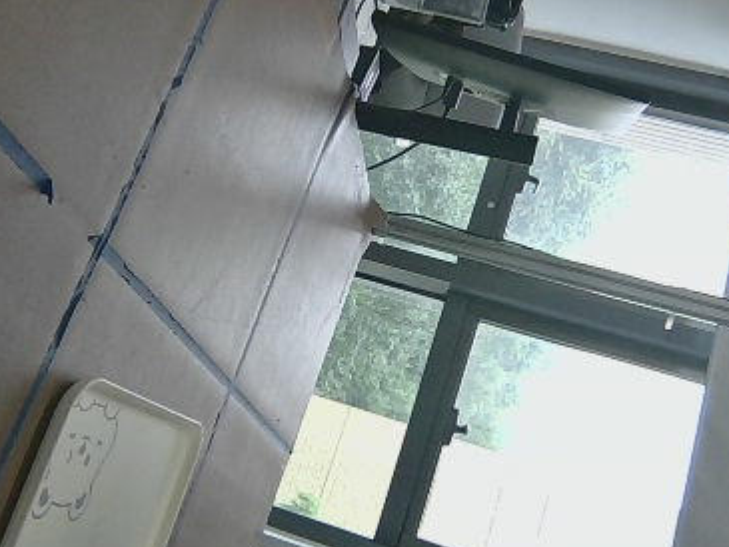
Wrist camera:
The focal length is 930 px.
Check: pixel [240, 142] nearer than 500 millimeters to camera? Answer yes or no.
No.
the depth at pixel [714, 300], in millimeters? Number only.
1415
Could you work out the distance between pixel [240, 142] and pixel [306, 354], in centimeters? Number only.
52.0
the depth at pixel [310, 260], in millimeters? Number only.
1187
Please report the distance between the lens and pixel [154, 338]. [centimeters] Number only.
76.6
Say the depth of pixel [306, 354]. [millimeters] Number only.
1299
